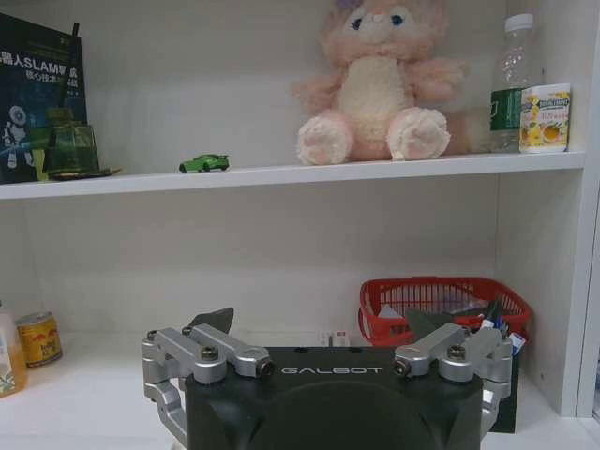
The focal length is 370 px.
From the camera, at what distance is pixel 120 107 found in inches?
28.11

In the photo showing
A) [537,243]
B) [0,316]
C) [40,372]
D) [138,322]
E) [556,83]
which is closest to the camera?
[556,83]

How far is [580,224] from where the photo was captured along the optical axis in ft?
1.423

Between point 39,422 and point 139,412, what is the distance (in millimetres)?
145

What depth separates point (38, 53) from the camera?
0.624 meters

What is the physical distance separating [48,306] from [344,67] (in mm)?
813

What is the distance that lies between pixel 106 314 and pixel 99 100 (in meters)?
0.454

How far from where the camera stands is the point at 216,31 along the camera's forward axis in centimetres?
66.1

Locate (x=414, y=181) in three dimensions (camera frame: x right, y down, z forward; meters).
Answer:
(0.209, -0.088, 0.674)

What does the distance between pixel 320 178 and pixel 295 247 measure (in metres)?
0.291

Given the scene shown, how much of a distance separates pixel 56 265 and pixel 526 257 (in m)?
0.919

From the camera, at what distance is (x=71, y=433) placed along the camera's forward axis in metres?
0.518

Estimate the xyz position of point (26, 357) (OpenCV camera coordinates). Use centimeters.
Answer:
(-50.7, 23.8, 67.5)

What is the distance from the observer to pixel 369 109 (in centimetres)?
52.3

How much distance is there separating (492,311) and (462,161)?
0.217 metres

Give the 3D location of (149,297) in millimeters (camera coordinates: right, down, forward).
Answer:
(-327, 148, 792)

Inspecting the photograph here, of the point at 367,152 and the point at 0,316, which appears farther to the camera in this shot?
the point at 0,316

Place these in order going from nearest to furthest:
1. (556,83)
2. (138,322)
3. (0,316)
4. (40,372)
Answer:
(556,83) < (0,316) < (40,372) < (138,322)

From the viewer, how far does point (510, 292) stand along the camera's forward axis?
61.5 centimetres

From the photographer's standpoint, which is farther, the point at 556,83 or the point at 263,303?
the point at 263,303

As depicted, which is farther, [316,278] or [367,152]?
[316,278]

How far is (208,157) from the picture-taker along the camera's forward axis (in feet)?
1.749

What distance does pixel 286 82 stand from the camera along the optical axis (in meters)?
0.665
